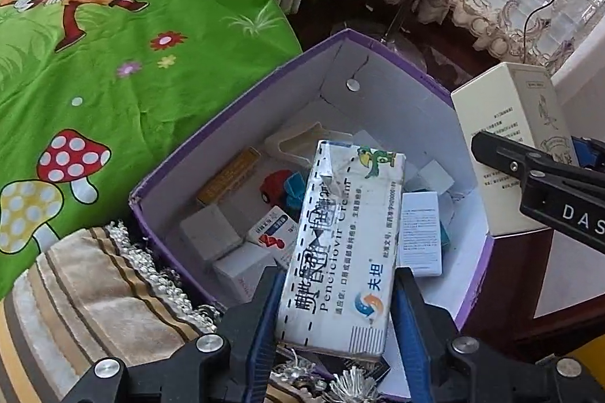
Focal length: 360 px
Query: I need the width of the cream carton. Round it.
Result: approx. 3 cm
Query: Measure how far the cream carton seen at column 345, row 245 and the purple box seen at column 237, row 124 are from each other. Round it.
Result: approx. 22 cm
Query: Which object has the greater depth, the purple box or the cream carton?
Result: the purple box
